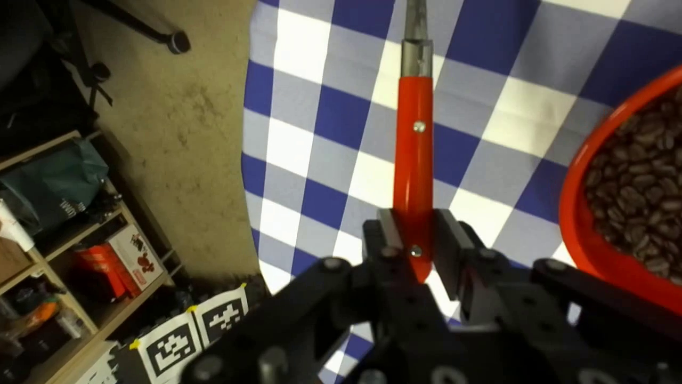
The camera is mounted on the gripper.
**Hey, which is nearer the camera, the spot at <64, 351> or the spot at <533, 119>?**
The spot at <533, 119>, by the look of it.

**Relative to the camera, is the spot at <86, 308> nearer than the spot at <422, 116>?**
no

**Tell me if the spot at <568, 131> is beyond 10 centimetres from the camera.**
yes

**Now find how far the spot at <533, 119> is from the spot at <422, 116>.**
About 13.3 centimetres, straight-line.

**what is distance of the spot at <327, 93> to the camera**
Approximately 29.8 centimetres.

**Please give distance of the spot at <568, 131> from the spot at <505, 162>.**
Approximately 4.2 centimetres.

